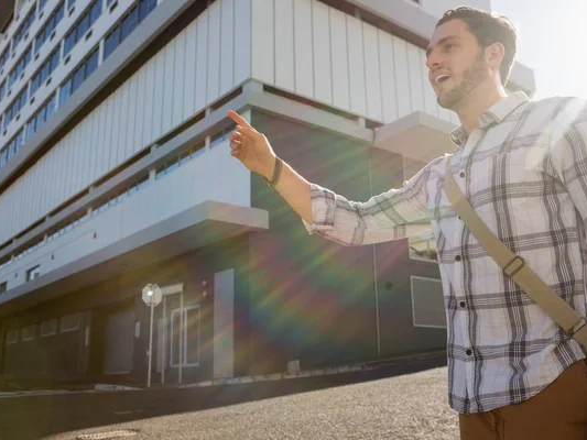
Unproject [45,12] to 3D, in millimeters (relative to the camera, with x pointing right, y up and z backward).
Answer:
(-16120, 13502, -34821)

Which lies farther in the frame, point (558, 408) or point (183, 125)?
point (183, 125)

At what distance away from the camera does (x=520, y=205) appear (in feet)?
4.70

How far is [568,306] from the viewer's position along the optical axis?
1318 millimetres

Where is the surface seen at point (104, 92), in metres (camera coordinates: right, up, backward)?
(-8.70, 5.84, -24.61)

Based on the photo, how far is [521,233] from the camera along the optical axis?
1.42 m

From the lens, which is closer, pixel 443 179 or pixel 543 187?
pixel 543 187

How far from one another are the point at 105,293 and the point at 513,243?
2216cm

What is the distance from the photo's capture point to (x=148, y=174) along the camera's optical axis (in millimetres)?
20496

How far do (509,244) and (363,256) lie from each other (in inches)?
641

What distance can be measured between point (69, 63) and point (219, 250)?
19329mm

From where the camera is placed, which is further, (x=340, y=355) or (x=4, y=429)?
(x=340, y=355)

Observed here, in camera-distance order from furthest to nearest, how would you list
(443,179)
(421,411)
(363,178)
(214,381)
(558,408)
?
(363,178)
(214,381)
(421,411)
(443,179)
(558,408)

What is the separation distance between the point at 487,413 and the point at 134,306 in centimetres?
1978

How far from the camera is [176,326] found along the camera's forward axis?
685 inches

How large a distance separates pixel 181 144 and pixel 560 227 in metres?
17.6

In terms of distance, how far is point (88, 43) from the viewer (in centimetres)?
2736

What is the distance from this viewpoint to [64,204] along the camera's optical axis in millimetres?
28171

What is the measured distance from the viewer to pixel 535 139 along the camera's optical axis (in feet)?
4.76

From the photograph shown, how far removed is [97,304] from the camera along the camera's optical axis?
22.1m

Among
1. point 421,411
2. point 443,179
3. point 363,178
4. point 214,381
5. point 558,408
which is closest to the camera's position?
point 558,408

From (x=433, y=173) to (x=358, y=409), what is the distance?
4.54 m

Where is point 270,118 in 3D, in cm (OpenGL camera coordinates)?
(-71, 311, -1640)
